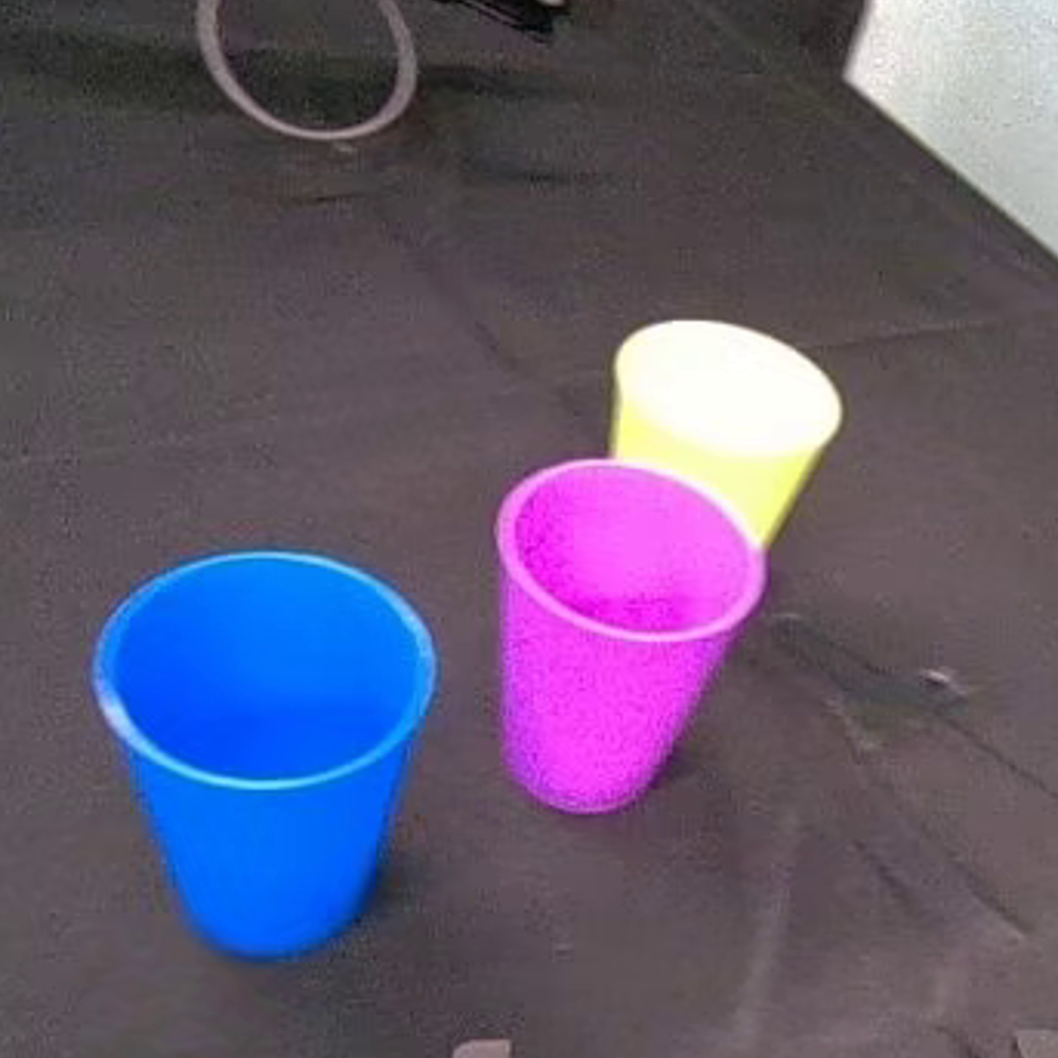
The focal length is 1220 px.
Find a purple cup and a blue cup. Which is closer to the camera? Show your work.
Purple cup: at (633, 575), depth ≈ 33.8 cm
Blue cup: at (263, 680), depth ≈ 28.6 cm
Depths: 28.6 < 33.8
Closer to the camera: blue cup
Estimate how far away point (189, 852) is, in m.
0.254
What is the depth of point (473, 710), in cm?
35.6
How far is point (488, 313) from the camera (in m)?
0.495
